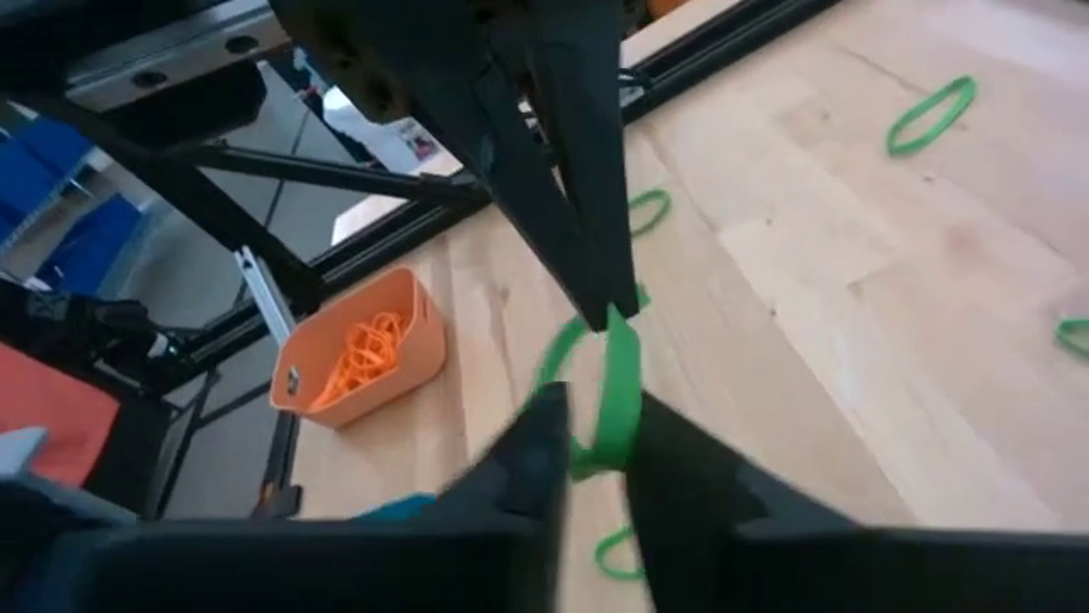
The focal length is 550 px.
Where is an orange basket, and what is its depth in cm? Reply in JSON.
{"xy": [395, 295], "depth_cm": 50.4}
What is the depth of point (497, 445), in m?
0.08
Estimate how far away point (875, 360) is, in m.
0.31
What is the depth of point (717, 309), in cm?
38.1
